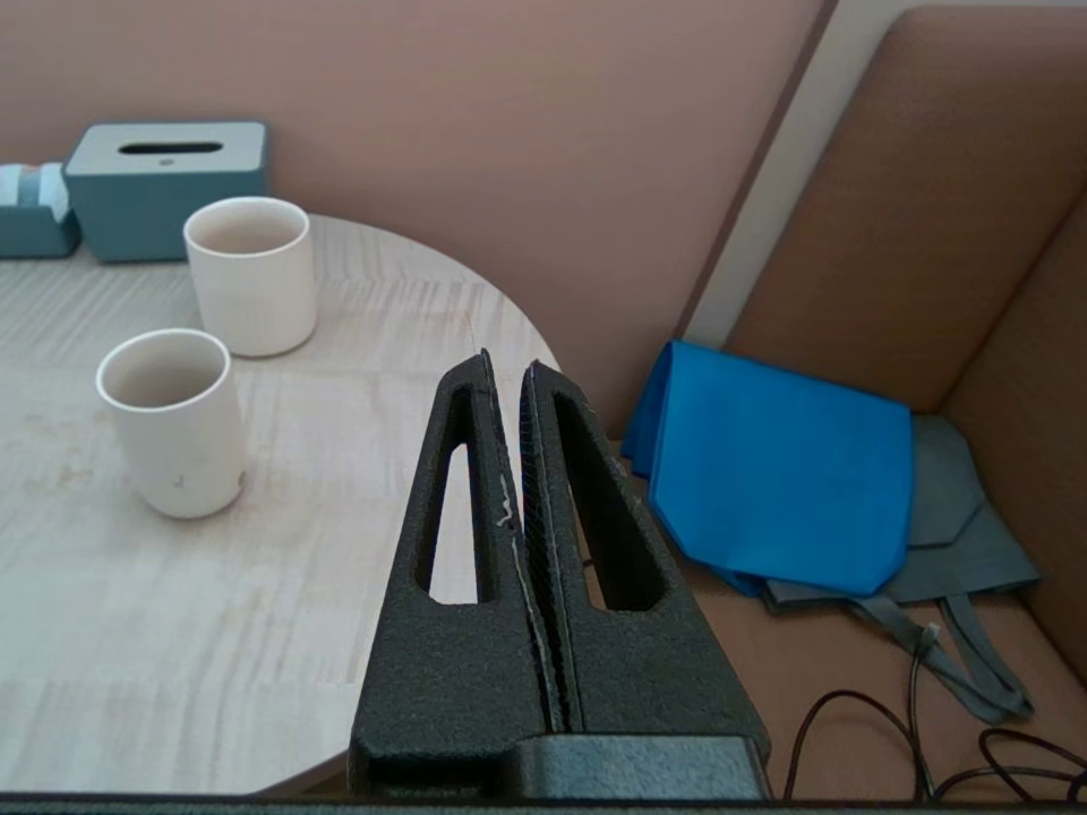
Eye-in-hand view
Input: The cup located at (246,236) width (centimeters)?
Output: I'd estimate 8.9cm.
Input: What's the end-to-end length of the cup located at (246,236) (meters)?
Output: Looks like 0.128m.
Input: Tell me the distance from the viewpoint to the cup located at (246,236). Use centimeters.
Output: That's 58.9cm.
